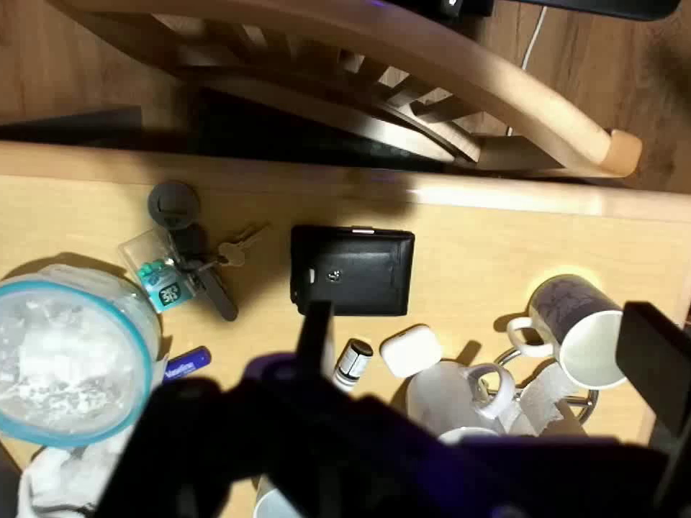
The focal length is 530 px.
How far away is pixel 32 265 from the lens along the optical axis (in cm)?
51.9

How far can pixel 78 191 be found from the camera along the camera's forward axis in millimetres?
496

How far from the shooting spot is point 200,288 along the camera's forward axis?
0.529 metres

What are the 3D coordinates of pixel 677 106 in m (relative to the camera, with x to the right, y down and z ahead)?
(0.879, -0.404, 1.352)

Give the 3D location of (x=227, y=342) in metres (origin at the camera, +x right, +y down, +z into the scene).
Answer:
(-0.121, 0.086, 0.550)

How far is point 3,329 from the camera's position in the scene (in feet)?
1.475

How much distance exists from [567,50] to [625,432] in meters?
1.031

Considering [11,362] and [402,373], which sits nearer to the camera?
[11,362]

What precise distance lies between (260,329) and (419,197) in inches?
8.24

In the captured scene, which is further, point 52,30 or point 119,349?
point 52,30

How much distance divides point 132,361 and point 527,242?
388 millimetres

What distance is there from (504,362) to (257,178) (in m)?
0.320

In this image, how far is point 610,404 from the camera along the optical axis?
0.588m

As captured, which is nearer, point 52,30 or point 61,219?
point 61,219

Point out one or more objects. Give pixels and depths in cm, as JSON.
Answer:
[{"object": "keys", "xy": [231, 253], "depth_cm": 51.6}, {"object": "patterned mug", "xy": [569, 324], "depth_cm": 46.3}, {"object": "black wallet", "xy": [352, 272], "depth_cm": 50.5}, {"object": "white earbud case", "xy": [411, 352], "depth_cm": 53.7}]

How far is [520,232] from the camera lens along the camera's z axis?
0.518 m

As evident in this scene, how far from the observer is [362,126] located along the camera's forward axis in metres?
0.791

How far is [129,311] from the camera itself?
18.95 inches
